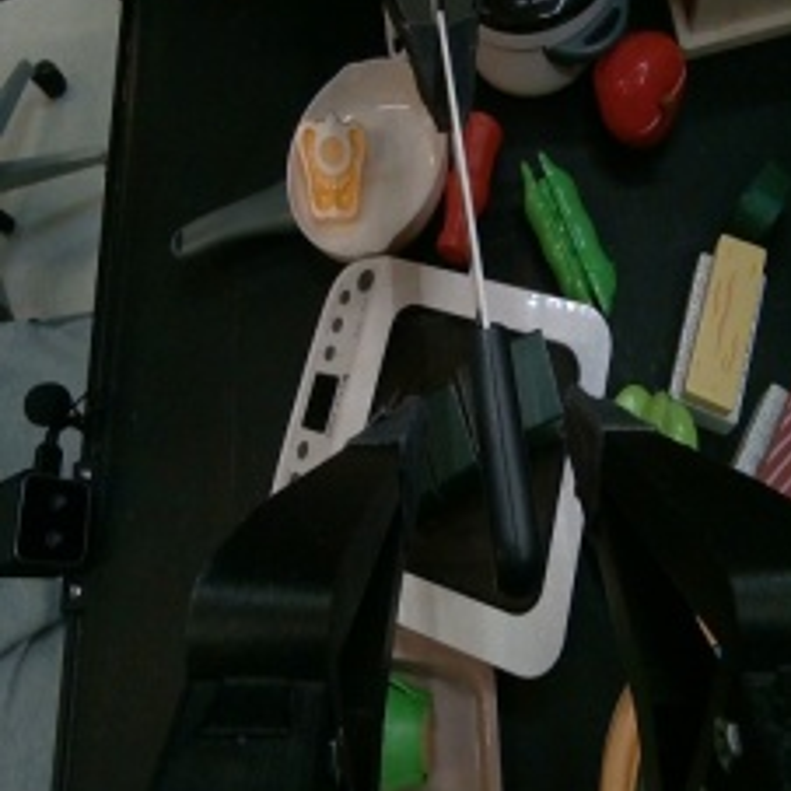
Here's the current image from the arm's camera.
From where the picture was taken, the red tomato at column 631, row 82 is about 34.3 cm away.
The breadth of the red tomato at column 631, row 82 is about 5.4 cm.
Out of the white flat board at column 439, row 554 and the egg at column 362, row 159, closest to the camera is the white flat board.
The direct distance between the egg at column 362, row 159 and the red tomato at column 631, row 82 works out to 18.5 cm.
